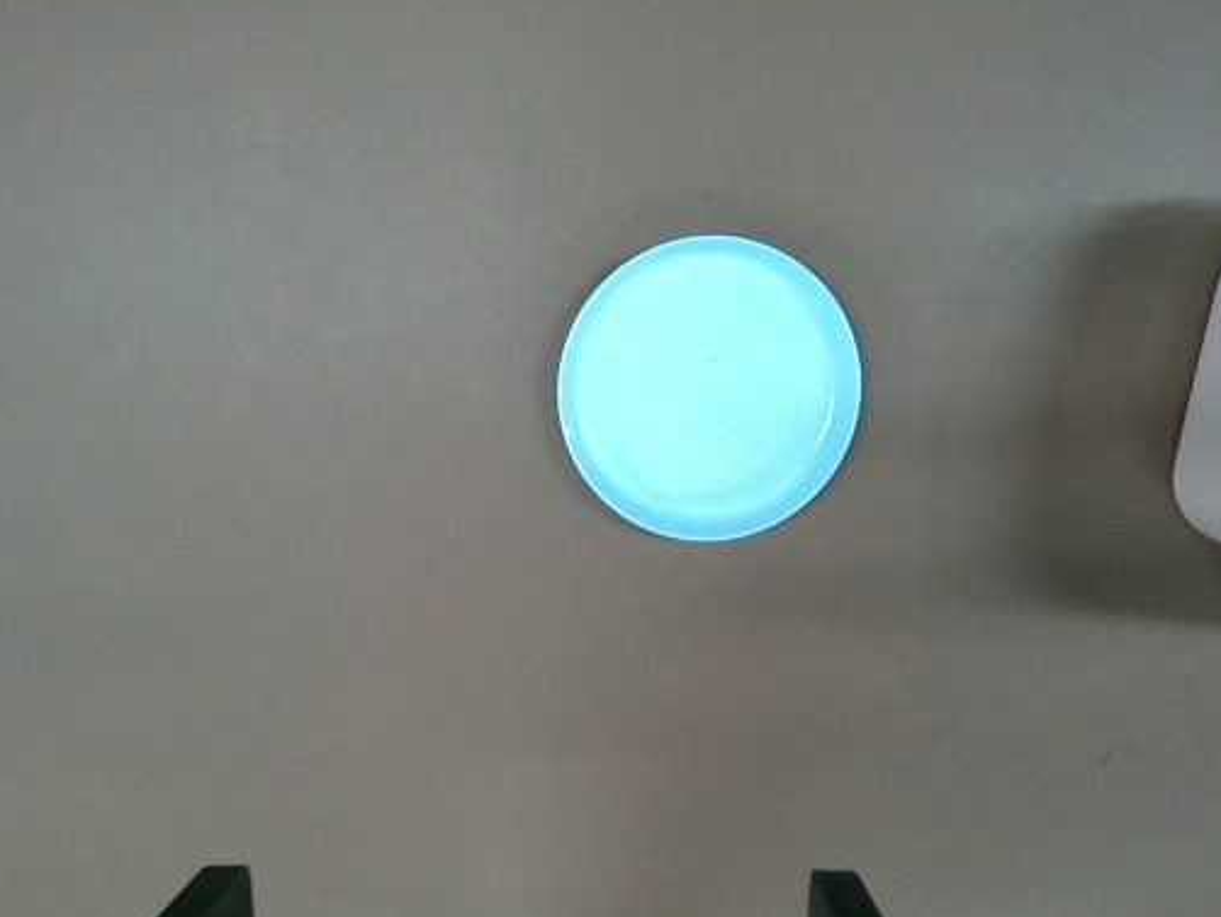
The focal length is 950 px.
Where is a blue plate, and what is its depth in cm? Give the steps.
Location: (709, 363)
Endpoints: (709, 237), (709, 541)
Size in pixels = 541 - 237 = 304 px
True size: about 18.5 cm
Depth = focal length * true size / size in pixels = 950 * 18.5 / 304 = 57.8 cm
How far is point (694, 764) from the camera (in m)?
0.66
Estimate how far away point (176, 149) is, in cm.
57.4
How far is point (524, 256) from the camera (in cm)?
58.1
